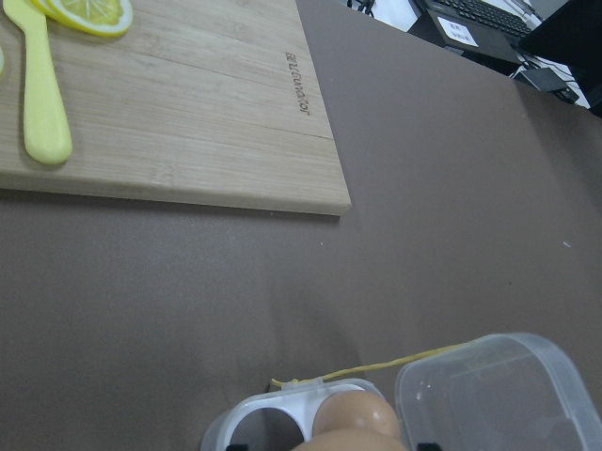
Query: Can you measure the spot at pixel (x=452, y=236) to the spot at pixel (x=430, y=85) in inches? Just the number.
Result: 8.4
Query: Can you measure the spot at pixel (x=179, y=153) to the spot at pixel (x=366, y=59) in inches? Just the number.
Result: 11.3
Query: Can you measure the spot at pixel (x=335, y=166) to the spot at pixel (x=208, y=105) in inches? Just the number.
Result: 4.2
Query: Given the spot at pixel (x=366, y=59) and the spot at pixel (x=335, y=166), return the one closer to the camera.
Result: spot at pixel (x=335, y=166)
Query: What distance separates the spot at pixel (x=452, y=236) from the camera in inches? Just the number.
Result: 16.1
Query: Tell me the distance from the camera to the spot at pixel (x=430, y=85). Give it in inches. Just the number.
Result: 20.7
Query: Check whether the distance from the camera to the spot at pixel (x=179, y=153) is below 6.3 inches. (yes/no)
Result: No
